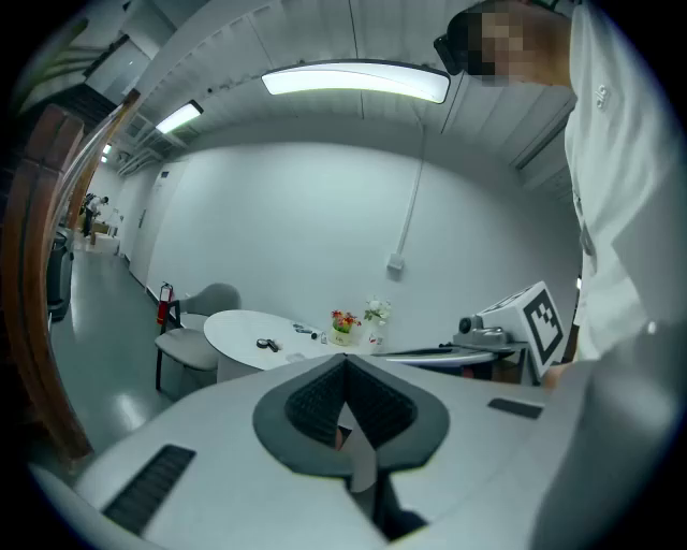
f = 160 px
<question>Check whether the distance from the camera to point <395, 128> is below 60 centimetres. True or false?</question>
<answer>false</answer>
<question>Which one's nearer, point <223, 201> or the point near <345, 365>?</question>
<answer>That's the point near <345, 365>.</answer>
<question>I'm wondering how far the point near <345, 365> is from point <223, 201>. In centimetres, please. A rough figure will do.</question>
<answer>My estimate is 184 centimetres.</answer>
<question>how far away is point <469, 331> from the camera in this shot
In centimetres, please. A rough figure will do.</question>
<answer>Approximately 15 centimetres.</answer>
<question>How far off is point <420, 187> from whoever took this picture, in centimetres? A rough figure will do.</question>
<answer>The depth is 103 centimetres.</answer>
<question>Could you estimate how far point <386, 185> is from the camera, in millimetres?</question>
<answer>Roughly 1066 millimetres from the viewpoint.</answer>
